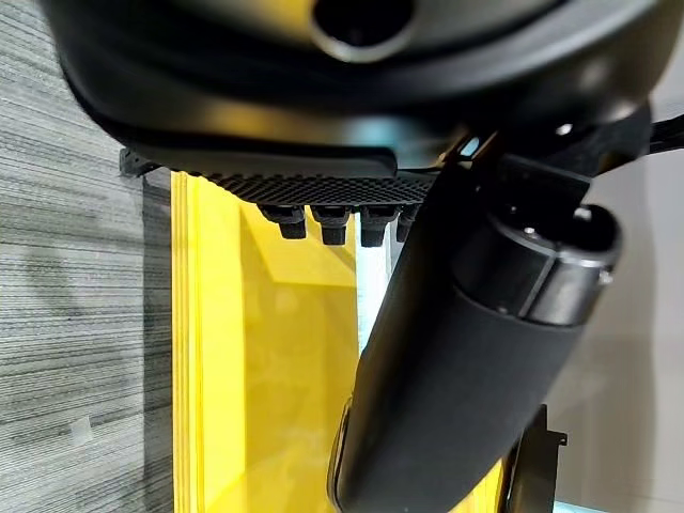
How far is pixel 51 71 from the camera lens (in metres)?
0.499

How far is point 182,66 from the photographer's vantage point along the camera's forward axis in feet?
0.158

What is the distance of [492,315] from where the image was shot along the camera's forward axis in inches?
2.44

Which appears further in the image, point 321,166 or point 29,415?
point 29,415

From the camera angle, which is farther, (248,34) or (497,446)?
(497,446)

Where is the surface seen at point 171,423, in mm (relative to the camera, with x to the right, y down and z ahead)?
(-361, 295, 616)

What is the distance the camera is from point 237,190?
0.315 ft

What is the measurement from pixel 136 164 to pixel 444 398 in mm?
680

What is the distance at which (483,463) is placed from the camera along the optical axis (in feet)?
0.260

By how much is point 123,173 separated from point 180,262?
24.0 cm

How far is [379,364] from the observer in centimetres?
8.0

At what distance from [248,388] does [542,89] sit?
22.87 inches

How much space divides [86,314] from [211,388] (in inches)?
9.71

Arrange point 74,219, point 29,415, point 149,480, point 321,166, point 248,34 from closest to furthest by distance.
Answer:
1. point 248,34
2. point 321,166
3. point 29,415
4. point 74,219
5. point 149,480

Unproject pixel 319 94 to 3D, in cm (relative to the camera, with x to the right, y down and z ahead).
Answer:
(-0.7, -2.8, 5.2)

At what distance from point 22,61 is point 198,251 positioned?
1.278 feet

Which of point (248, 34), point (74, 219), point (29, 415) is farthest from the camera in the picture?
point (74, 219)

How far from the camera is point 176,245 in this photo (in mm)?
502

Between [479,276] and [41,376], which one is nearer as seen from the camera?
[479,276]

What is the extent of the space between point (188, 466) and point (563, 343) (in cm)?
55.5

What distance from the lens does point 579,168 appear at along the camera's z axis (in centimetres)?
5.7

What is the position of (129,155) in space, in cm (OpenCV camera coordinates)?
(-41.0, -20.3, 57.3)

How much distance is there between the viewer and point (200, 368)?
18.81 inches
